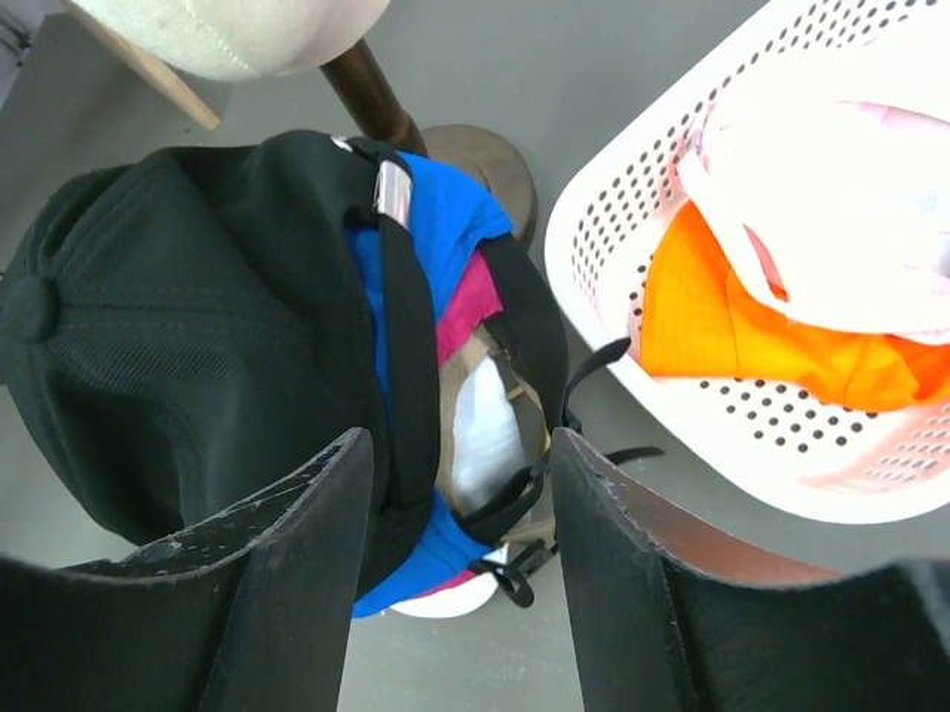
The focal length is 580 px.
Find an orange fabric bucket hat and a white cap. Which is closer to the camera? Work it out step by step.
Orange fabric bucket hat: at (742, 319), depth: about 32.5 cm
White cap: at (483, 438), depth: about 20.6 cm
Comparison: 20.6 < 32.5
Closer: white cap
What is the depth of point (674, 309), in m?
0.335
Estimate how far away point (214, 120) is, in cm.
56.7
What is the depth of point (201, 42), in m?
0.187
